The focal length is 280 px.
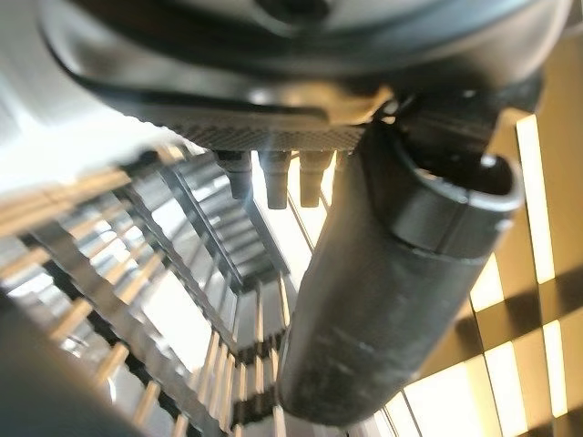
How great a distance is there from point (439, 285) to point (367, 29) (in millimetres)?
48

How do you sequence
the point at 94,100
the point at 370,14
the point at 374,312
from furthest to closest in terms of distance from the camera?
1. the point at 94,100
2. the point at 374,312
3. the point at 370,14

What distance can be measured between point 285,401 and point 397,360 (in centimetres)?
4.9

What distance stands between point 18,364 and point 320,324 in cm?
10.7

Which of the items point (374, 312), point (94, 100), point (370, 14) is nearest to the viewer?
point (370, 14)

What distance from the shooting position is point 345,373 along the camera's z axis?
76mm

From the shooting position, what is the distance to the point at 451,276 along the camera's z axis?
57 mm

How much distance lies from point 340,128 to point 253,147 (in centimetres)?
2.9

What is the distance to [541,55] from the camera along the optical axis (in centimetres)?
4.4

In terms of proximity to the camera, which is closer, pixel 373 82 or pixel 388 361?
pixel 373 82

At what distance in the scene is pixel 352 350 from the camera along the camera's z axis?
0.234ft

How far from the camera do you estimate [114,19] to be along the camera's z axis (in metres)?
0.04

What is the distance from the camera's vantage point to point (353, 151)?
0.06m

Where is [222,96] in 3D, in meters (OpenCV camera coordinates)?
(-0.015, -0.024, 0.051)

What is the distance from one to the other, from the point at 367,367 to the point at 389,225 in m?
0.04

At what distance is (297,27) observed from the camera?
0.04 metres

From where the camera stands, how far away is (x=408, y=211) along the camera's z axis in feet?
0.16

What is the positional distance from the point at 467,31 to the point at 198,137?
0.207 ft

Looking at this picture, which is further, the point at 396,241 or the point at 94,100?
the point at 94,100

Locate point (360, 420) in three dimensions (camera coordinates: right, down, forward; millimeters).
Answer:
(17, 59, 85)

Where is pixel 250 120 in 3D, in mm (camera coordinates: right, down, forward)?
(-12, -24, 61)

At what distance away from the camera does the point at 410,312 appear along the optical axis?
62mm

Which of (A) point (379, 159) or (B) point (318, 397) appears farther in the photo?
(B) point (318, 397)
